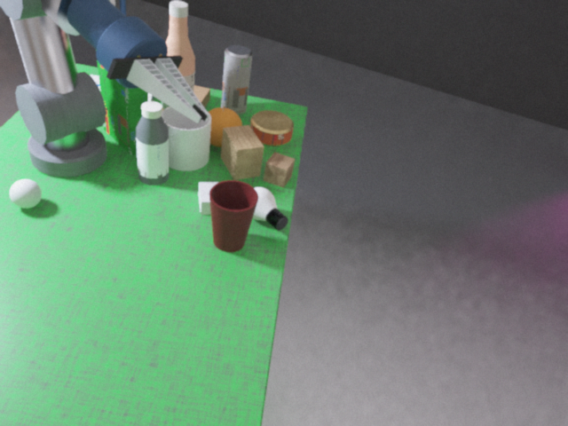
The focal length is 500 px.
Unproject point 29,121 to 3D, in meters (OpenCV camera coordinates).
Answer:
(-0.395, -0.143, 0.777)

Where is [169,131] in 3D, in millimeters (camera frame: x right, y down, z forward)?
(-191, -135, 831)

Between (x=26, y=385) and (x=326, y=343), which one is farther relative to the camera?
(x=326, y=343)

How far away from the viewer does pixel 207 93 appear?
3.419 ft

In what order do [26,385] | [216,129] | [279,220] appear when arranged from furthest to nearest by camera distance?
[216,129], [279,220], [26,385]

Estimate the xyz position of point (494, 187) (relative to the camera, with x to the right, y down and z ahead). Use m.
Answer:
(0.976, -0.117, 2.315)

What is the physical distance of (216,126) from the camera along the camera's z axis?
898 millimetres

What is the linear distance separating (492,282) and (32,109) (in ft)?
5.330

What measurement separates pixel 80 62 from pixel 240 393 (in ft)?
8.224

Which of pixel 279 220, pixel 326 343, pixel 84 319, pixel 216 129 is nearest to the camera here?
pixel 84 319

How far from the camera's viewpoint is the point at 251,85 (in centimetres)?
272.4

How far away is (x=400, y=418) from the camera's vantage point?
1.371m

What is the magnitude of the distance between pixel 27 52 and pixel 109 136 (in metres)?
0.224

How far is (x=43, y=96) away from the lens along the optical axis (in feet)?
2.423

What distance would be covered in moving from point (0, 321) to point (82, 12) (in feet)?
1.223

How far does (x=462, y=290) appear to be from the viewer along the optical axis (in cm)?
177.9

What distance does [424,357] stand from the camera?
5.043ft

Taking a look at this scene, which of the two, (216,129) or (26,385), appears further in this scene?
(216,129)

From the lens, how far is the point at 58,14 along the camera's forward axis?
0.548 metres

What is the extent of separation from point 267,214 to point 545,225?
1.794 m

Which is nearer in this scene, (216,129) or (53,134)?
(53,134)

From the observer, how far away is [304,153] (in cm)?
229.3

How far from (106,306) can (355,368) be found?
99.7cm
